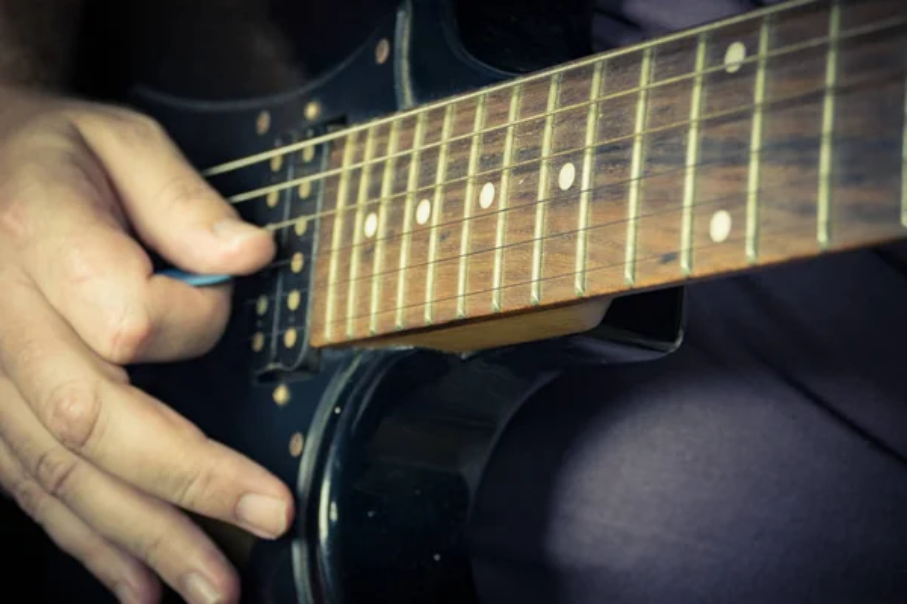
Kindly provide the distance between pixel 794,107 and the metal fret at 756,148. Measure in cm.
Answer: Approximately 1.1 centimeters.
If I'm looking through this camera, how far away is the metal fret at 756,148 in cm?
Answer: Approximately 30.0 centimeters.
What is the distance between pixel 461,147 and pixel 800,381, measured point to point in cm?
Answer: Approximately 11.1 centimeters.
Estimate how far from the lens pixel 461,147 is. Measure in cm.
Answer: Approximately 35.8 centimeters.
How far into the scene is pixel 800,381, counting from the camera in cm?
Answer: Approximately 38.1 centimeters.
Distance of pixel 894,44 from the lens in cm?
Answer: Approximately 28.6 centimeters.
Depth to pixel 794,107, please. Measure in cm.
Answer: Approximately 29.6 centimeters.
